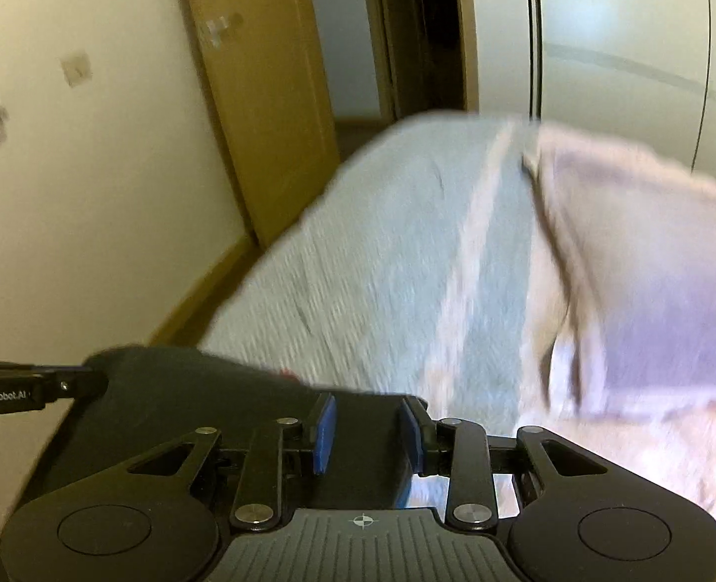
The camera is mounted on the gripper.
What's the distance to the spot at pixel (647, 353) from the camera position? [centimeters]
23.0 cm.

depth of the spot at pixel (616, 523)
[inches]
1.7 in.

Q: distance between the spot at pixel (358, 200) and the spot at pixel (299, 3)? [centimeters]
152.7 cm.

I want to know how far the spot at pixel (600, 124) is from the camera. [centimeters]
129.6 cm.

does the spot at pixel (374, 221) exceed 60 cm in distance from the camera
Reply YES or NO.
NO.

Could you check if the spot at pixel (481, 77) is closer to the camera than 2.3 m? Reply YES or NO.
YES.

